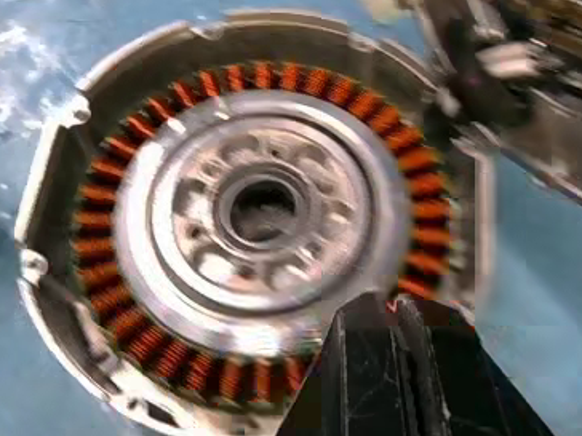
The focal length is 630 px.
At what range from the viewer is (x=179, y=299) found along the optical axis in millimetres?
128

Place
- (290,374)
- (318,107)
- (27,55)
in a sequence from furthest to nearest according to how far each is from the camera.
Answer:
(27,55) > (318,107) > (290,374)

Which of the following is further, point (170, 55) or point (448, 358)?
point (170, 55)

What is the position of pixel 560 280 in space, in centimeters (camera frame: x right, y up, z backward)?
(6.7, -1.6, -15.3)

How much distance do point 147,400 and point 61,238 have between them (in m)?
0.038

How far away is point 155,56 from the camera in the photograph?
0.145 m

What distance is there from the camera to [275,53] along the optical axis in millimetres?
151

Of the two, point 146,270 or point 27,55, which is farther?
point 27,55

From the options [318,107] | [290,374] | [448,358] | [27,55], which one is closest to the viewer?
[448,358]

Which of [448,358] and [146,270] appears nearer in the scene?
[448,358]

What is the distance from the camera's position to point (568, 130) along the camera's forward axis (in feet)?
0.369

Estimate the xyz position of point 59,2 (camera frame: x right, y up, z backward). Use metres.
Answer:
(-0.070, 0.065, -0.196)

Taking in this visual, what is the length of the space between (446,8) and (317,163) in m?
0.040

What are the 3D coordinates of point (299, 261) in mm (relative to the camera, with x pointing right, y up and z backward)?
(2, -9, -129)

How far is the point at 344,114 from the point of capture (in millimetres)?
143

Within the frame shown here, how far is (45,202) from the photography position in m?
0.131

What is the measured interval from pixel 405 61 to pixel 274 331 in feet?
0.219

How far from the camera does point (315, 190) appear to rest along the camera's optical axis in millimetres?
135

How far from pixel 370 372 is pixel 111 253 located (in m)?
0.077

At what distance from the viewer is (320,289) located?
0.126 m

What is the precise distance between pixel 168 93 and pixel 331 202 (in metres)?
0.047

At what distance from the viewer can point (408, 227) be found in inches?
5.13
